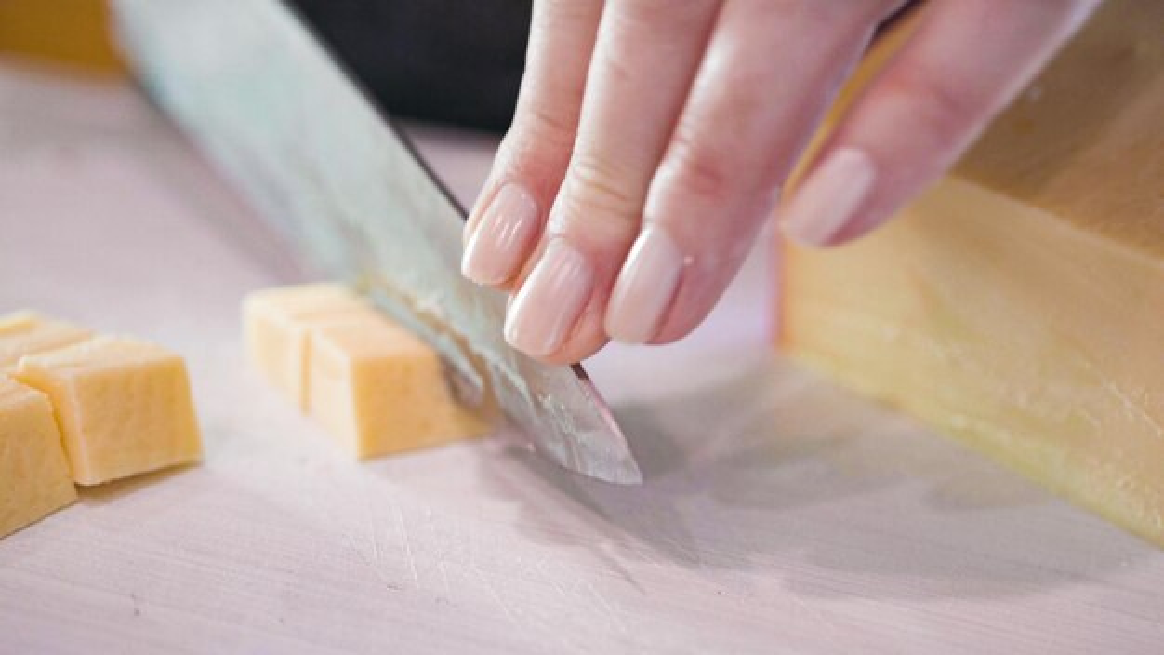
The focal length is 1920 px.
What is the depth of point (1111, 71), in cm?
22.7
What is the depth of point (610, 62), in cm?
18.5
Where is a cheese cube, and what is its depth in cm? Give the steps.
Pixel: (118, 406)
Endpoints: (28, 356), (199, 453)
Span in pixels = √((199 − 28)² + (453 − 356)²) = 197 px
Actual span ≈ 2.2 cm
Depth = focal length × actual span ÷ span in pixels = 1920 × 2.2 ÷ 197 = 21.4 cm
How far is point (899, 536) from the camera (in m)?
0.214
